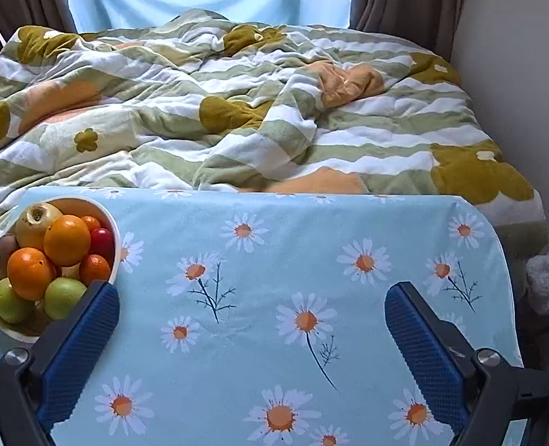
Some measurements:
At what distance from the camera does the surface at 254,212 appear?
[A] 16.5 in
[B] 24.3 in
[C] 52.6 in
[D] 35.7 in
[A] 16.5 in
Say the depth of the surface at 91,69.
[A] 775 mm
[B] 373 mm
[A] 775 mm
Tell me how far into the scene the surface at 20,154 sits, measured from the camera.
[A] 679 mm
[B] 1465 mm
[A] 679 mm
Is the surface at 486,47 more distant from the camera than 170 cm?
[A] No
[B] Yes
[A] No
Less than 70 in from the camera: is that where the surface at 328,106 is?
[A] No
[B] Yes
[B] Yes
